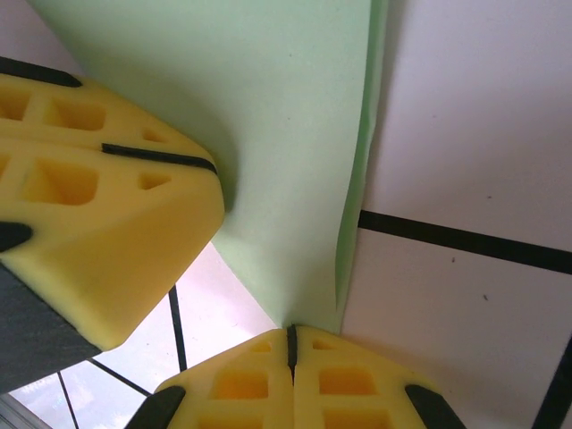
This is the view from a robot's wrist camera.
Input: Depth reading at the point at 387,273?
[A] 74 mm
[B] 47 mm
[C] 115 mm
Output: A
Input: Say how far the point at 349,172 is from the point at 241,228.
[A] 57 mm
[B] 31 mm
[C] 17 mm
Output: B
Input: Distance of the point at 379,193 from camera < 90 mm?
[A] Yes
[B] No
Output: A
Input: What's the z-distance of the point at 198,31 from the camera?
[A] 107 mm
[B] 30 mm
[C] 70 mm
[D] 46 mm
Output: C
Input: Give me the depth of the point at 241,228.
[A] 395 mm
[B] 143 mm
[C] 86 mm
[D] 237 mm
Output: C
Input: How far away does the point at 143,37 sit from the point where this was shot?
[A] 112 mm
[B] 52 mm
[C] 76 mm
[D] 164 mm
Output: C
Input: Find the distance between the point at 368,156 and the point at 198,31.
[A] 80 mm
[B] 42 mm
[C] 153 mm
Output: B
Input: How much is the distance from the point at 387,273 to the point at 143,37?
[A] 73 mm
[B] 109 mm
Output: A
